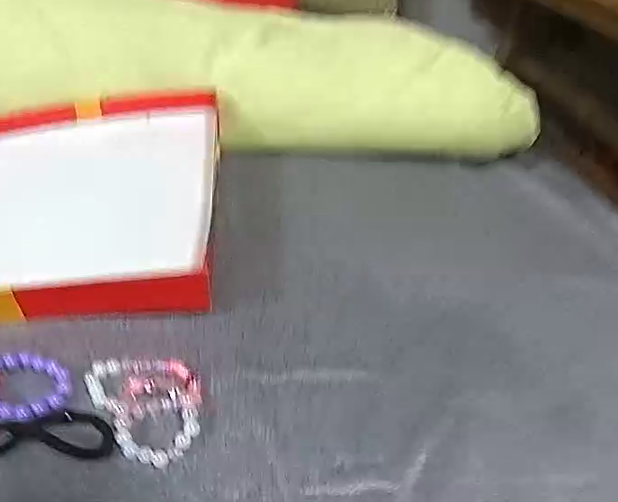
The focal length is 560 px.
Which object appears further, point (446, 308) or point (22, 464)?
point (446, 308)

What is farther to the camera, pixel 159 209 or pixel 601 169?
pixel 601 169

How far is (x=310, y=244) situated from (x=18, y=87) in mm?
325

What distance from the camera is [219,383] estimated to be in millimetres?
283

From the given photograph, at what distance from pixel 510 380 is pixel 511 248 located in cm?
15.4

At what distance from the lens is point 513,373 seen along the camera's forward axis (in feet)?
1.067

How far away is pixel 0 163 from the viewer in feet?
1.559

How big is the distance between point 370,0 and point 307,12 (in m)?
0.128

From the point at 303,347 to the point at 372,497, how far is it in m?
0.100

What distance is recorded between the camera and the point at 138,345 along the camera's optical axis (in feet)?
0.981

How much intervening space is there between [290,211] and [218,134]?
127mm

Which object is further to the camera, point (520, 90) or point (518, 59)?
point (518, 59)

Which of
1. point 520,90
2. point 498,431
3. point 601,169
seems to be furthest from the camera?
point 601,169

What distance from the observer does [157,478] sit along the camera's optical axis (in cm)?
23.3

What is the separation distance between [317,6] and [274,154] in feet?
2.110

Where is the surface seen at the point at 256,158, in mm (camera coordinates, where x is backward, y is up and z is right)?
(-513, 86, -45)

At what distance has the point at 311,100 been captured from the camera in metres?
0.511

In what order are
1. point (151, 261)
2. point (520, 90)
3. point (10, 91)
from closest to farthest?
point (151, 261) < point (10, 91) < point (520, 90)

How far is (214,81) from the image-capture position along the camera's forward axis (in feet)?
1.665

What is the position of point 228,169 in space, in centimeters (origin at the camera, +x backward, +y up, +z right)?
(-48.7, 7.3, -6.8)

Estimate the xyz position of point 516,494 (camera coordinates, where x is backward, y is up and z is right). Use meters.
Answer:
(-0.255, -0.116, 0.115)

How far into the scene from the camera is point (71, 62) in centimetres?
48.1

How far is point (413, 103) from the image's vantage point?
1.714ft
